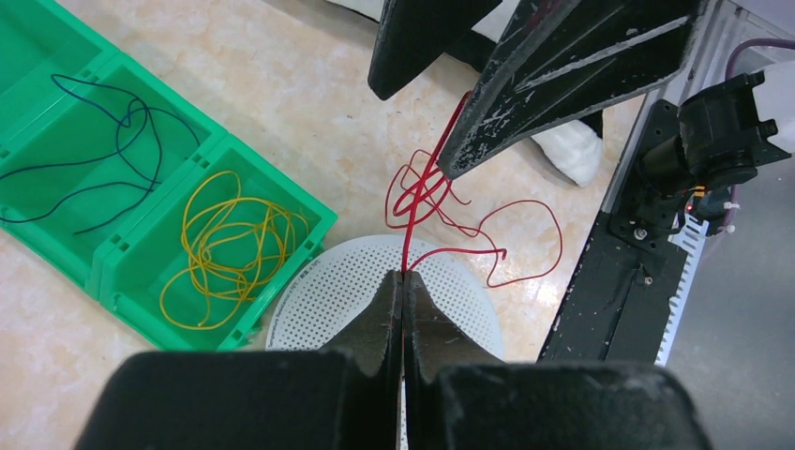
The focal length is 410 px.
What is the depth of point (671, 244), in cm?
46.8
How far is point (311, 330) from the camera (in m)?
0.334
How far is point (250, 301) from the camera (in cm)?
38.8
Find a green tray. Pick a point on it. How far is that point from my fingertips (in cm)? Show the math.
Where the fingertips would meet: pixel (404, 278), depth ≈ 14.9 cm
Green tray: pixel (147, 257), depth ≈ 34.2 cm
Forward = object depth − fingertip depth = 34.2 − 14.9 = 19.3 cm
Right of the fingertips ≈ -21.8 cm
Down from the fingertips ≈ 0.8 cm
Distance = √(forward² + right² + down²) = √(19.3² + (-21.8)² + 0.8²) = 29.1 cm
